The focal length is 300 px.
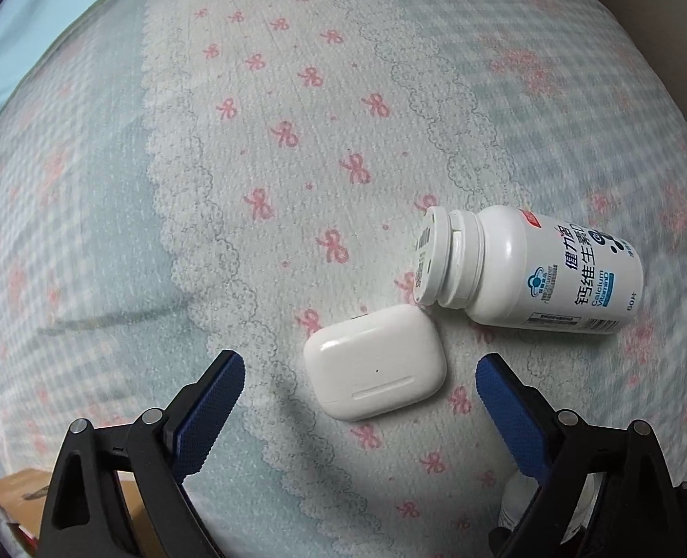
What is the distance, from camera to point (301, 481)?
13.3 centimetres

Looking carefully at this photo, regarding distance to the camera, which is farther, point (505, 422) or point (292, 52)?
point (292, 52)

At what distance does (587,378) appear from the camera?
12.3cm

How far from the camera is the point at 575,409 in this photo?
4.81 inches

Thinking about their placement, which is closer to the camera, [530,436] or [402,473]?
[530,436]

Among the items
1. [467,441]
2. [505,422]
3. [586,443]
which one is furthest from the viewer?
[467,441]

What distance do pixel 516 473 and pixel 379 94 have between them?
22.4 cm

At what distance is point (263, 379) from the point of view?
134 millimetres

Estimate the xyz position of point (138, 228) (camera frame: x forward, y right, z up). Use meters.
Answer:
(0.137, -0.114, 0.027)

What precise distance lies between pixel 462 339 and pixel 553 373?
6.0 centimetres

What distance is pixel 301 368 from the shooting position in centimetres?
13.4

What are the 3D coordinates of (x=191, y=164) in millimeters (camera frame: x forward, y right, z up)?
(136, -81, 59)

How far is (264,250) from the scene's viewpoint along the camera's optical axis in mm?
134

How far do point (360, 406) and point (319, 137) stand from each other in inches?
4.84

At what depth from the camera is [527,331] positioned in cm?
12.7

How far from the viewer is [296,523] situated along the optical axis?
0.132 m

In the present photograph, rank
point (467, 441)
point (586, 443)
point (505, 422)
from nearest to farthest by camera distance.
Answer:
1. point (586, 443)
2. point (505, 422)
3. point (467, 441)

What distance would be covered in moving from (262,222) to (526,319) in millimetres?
119

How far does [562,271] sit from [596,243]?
0.026 meters

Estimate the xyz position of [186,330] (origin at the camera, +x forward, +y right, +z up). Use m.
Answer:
(0.135, -0.079, -0.026)

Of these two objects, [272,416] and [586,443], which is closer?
[586,443]

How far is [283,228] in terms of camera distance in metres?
0.133

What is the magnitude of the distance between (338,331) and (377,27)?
17.6 cm
